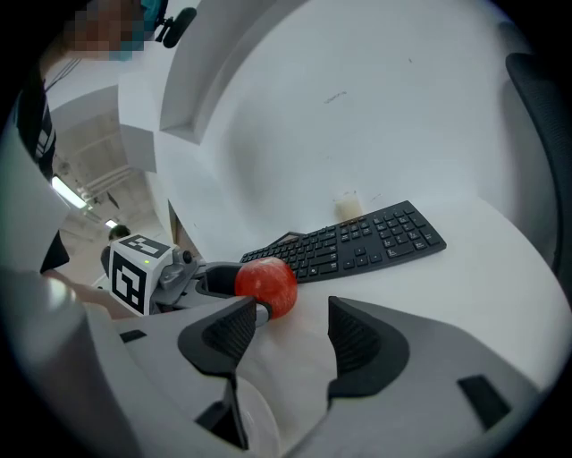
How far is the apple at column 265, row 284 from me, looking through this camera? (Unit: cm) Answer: Roughly 13.5 centimetres
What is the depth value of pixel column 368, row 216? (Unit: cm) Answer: Roughly 24.4 centimetres
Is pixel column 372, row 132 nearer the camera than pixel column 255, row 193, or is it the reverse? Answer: Pixel column 372, row 132
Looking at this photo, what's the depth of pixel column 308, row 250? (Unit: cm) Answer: Roughly 26.0 centimetres
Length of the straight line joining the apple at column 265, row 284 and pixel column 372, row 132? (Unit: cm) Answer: Roughly 33.0 centimetres
